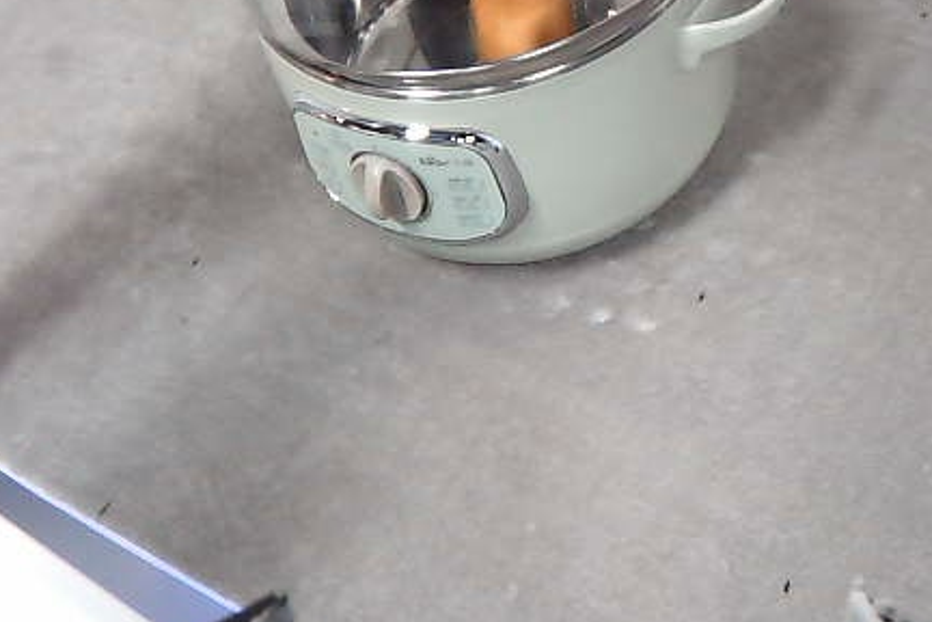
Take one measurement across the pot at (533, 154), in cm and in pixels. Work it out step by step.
True size ~ 22.5 cm
Edge pixels: (281, 89), (732, 89)
Size in the image = 732 - 281 = 451 px
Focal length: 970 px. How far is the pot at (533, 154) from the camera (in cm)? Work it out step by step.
Distance from the camera = focal length * true size / size in the image = 970 * 22.5 / 451 = 48.4 cm
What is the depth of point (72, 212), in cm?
60.6
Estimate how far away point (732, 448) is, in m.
0.470
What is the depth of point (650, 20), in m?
0.427
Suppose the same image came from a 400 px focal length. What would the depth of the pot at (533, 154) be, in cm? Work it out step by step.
Distance from the camera = focal length * true size / size in the image = 400 * 22.5 / 451 = 20.0 cm
